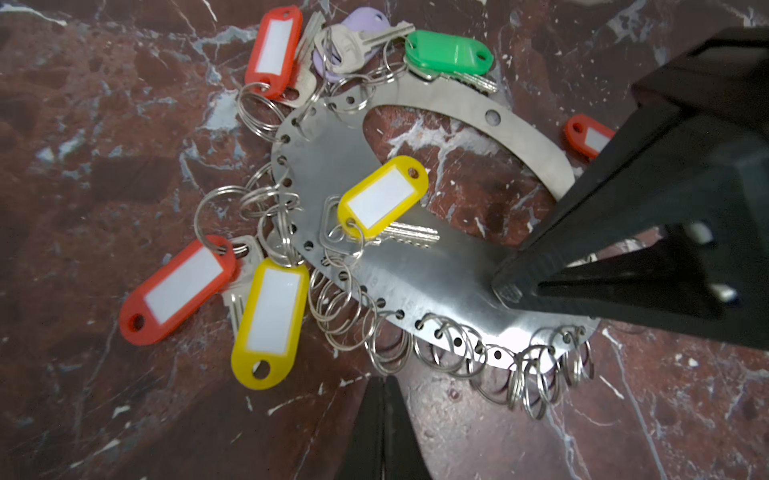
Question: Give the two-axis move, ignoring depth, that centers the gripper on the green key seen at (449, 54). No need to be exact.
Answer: right 4 centimeters, up 11 centimeters

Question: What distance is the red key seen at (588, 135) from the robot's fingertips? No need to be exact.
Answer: 16 centimeters

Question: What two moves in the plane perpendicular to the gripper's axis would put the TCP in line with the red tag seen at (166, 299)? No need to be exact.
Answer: left 8 centimeters, up 2 centimeters

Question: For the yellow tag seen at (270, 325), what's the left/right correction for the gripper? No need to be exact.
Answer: left 4 centimeters

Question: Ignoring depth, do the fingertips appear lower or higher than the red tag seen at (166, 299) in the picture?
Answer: lower

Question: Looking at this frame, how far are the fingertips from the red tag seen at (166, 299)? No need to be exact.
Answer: 9 centimeters

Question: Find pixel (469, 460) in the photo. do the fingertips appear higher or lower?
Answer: higher

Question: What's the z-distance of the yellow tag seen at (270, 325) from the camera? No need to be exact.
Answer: 10 centimeters

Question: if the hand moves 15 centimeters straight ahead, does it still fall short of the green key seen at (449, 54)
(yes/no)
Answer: no

